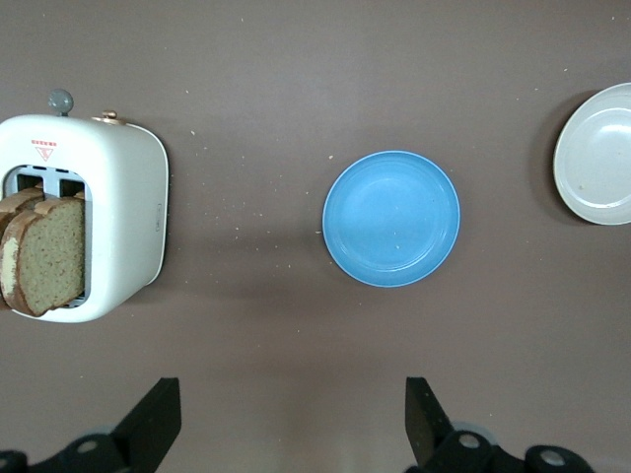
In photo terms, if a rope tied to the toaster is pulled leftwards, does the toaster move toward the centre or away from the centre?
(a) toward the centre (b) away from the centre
(b)
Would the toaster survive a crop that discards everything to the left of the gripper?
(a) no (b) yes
(a)
